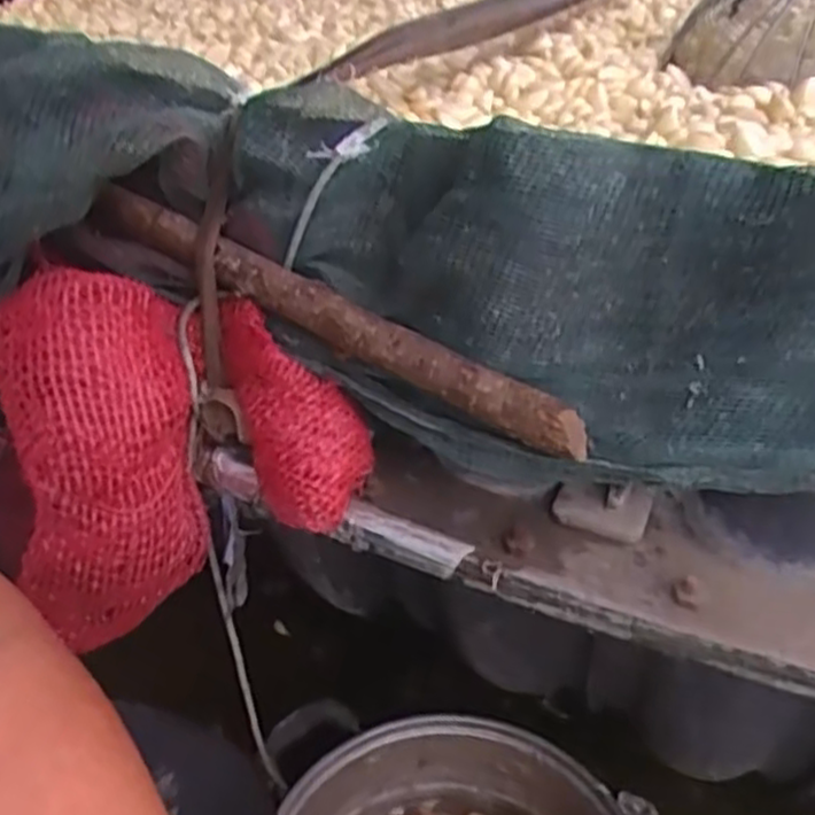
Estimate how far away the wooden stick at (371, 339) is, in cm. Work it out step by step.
Opposite edges: (96, 198), (588, 446)
True span: about 27.5 cm
Span in the image = sqrt((588 - 96)^2 + (446 - 198)^2) = 551 px
Focal length: about 830 px
Depth = focal length * true span / span in the image = 830 * 27.5 / 551 = 41.4 cm
